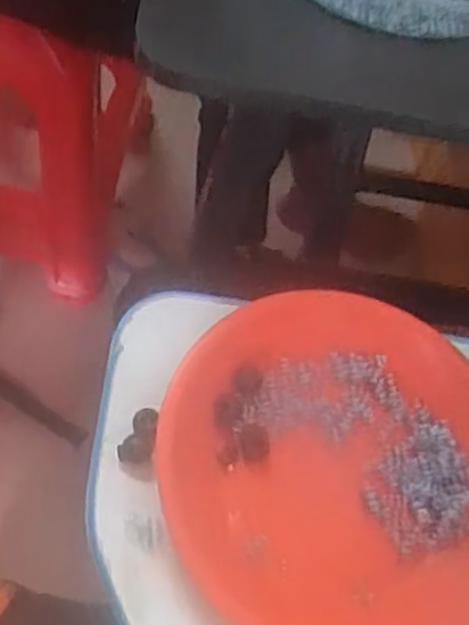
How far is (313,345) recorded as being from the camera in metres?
0.46

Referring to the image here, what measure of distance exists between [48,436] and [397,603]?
0.70 meters

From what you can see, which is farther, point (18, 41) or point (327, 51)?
point (18, 41)

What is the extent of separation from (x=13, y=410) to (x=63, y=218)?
27.3 cm

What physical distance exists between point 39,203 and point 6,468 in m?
0.36

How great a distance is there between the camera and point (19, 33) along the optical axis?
0.74 meters

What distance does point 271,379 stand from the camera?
0.44 metres

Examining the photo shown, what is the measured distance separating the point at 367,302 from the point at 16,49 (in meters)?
0.51

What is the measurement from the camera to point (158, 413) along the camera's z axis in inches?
16.47

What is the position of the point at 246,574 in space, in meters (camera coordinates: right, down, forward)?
(0.005, 0.134, 0.404)

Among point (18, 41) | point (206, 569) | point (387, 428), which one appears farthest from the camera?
point (18, 41)

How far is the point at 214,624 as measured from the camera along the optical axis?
15.38 inches

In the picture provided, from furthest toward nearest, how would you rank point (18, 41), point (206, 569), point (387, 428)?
point (18, 41)
point (387, 428)
point (206, 569)

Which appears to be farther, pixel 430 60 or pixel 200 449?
pixel 430 60

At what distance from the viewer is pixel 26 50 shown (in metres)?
0.77

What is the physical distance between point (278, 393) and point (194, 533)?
3.54 inches

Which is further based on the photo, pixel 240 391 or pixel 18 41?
pixel 18 41

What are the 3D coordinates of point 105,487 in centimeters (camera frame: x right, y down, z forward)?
(-6.9, 9.3, 40.8)

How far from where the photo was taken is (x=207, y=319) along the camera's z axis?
45.0 centimetres

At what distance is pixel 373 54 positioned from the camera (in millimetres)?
479

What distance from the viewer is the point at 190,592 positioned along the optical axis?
395 millimetres

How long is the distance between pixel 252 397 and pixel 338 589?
0.11 metres

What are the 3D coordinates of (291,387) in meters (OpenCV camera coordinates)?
(0.032, 0.042, 0.444)
